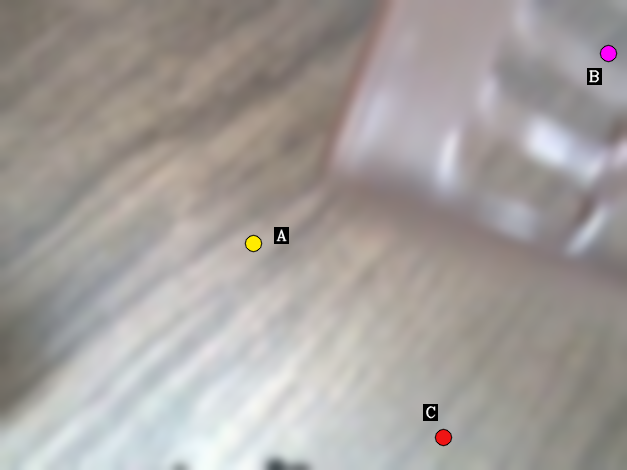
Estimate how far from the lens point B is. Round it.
20 centimeters
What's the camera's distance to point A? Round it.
13 centimeters
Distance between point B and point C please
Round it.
10 centimeters
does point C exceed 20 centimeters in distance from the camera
no
